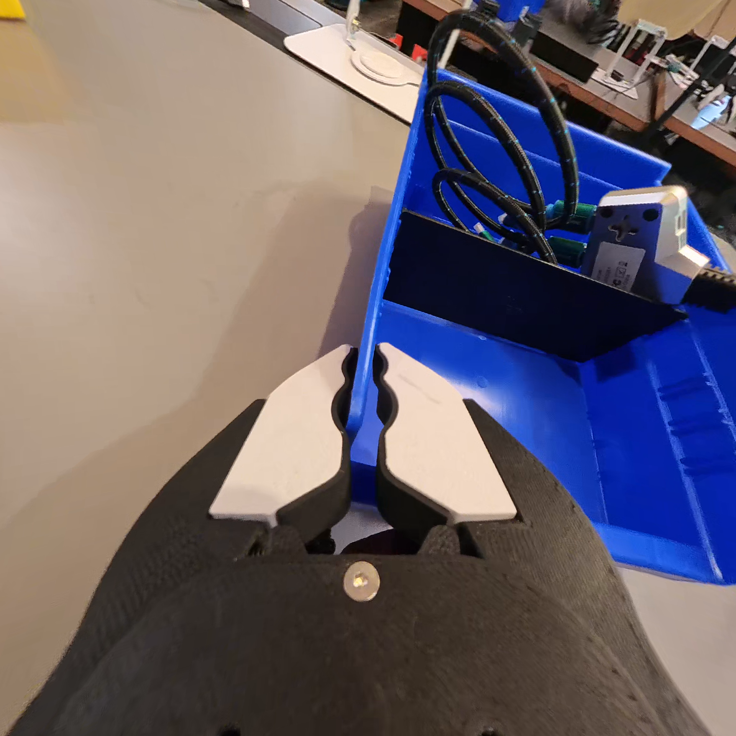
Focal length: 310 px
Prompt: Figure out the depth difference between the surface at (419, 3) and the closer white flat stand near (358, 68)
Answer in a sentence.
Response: The surface at (419, 3) sits 0.774 m further back.

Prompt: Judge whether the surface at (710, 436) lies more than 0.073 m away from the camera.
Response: yes

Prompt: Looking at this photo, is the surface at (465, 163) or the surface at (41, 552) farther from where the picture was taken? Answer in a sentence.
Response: The surface at (465, 163) is more distant.

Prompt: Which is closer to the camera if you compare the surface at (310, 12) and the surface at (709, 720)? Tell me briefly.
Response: Closer: the surface at (709, 720)

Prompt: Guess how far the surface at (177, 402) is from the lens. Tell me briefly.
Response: Maybe 0.178 m.

